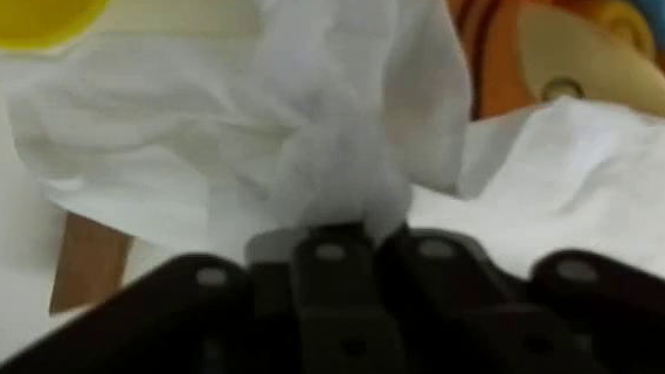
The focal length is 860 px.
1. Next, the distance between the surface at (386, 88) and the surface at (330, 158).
1.7 centimetres
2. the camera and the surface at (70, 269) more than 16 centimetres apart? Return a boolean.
true
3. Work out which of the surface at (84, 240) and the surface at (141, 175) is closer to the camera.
the surface at (141, 175)
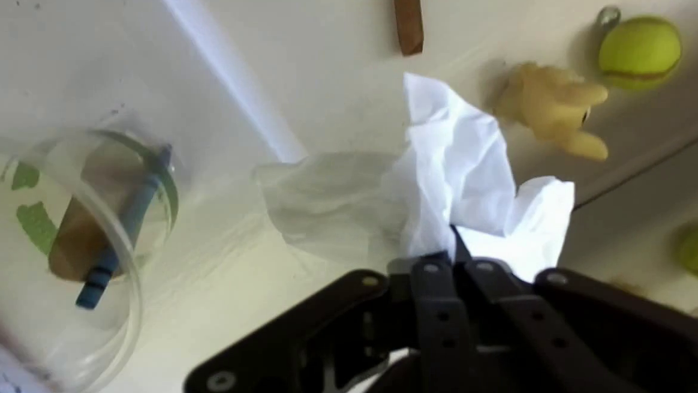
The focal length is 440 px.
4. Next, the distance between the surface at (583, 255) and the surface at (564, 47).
22.5 centimetres
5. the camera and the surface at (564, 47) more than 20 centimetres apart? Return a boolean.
true
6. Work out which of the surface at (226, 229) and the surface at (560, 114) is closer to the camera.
the surface at (226, 229)
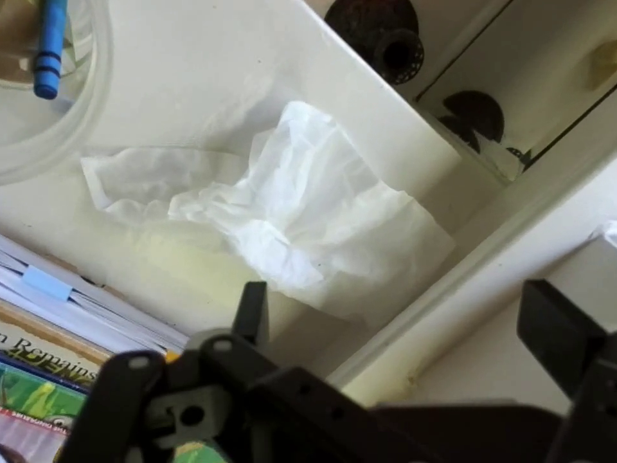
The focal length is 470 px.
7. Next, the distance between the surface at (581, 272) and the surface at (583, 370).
12.4 centimetres
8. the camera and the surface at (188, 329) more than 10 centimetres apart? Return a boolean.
true
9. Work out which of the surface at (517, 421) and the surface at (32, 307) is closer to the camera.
the surface at (517, 421)
